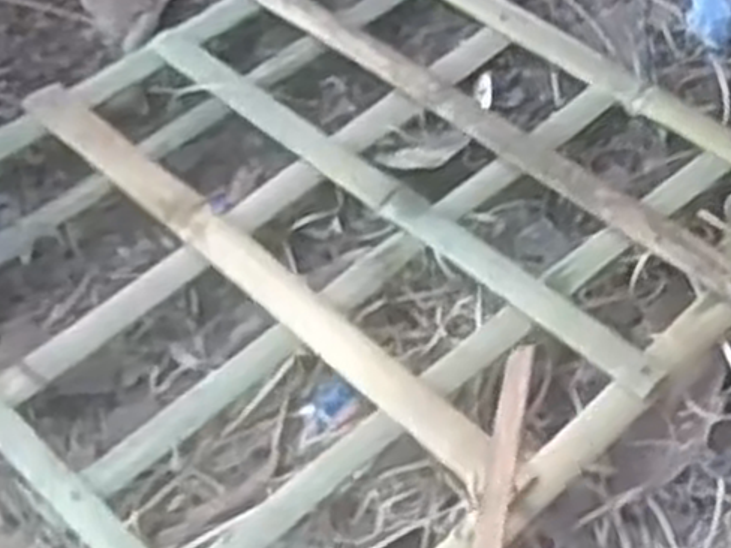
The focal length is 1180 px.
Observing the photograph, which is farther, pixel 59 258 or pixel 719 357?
pixel 59 258

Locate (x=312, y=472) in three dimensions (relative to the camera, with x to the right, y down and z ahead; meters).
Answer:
(-0.031, 0.119, 0.712)

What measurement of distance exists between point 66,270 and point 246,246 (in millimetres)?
142

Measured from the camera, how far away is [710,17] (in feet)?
2.980

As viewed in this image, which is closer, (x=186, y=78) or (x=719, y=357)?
(x=719, y=357)

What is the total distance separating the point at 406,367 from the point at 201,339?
153 mm

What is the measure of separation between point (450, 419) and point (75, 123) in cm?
39.0

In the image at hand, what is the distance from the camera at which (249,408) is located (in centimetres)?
76.8

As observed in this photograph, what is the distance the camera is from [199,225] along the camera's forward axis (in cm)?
82.9

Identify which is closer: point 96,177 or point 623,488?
point 623,488

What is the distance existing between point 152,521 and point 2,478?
108mm

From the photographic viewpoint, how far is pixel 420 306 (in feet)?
2.603

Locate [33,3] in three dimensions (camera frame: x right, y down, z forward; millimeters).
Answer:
(-279, -229, 1043)

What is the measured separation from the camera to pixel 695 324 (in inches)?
28.90

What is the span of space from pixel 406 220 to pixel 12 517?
311 mm

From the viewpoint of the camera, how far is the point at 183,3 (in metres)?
1.043

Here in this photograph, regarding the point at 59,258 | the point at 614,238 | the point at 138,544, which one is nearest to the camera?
the point at 138,544

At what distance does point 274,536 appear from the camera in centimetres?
69.6

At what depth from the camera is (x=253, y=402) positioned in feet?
2.535

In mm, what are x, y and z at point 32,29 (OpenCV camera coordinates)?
(-275, -204, 1026)

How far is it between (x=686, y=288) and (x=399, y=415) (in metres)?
0.217

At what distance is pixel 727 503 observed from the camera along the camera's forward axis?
686 mm

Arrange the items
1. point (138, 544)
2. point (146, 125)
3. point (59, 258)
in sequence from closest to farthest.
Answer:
point (138, 544), point (59, 258), point (146, 125)
